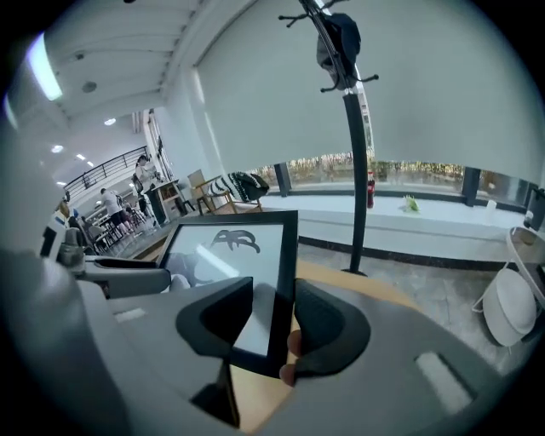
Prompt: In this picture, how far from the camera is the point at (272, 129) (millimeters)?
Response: 1036 mm

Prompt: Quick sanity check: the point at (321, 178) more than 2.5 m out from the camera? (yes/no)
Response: no

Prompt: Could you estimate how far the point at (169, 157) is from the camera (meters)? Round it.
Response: 2.55 m

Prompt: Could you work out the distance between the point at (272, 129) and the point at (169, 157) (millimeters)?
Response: 3077 mm

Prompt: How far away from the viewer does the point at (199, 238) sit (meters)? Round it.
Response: 0.15 m

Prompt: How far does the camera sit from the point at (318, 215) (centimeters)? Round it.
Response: 96 cm

